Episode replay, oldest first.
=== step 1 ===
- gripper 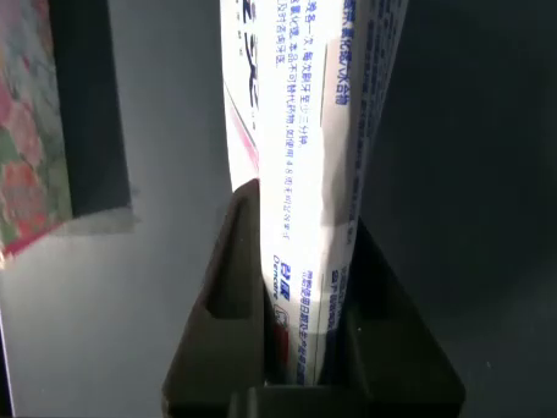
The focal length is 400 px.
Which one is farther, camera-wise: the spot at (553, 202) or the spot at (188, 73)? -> the spot at (553, 202)
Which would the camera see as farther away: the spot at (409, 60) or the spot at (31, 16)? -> the spot at (409, 60)
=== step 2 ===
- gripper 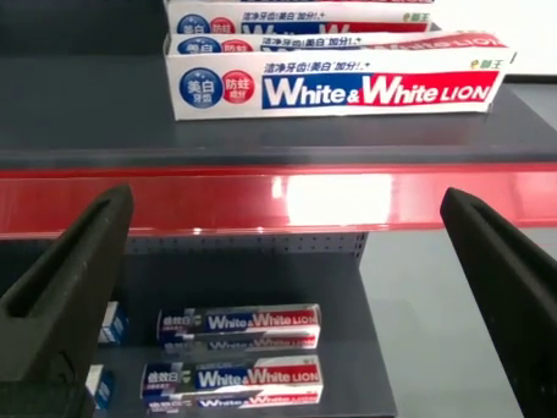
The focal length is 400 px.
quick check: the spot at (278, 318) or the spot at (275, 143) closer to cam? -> the spot at (275, 143)
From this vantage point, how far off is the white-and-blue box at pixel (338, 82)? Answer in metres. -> about 0.254 m
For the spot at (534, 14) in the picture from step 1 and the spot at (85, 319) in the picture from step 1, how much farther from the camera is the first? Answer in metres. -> about 0.028 m
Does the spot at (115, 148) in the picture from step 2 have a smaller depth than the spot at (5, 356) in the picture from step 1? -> nope
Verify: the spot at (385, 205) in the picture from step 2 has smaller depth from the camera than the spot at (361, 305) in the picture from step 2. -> yep
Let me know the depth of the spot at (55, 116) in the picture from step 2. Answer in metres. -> about 0.259 m
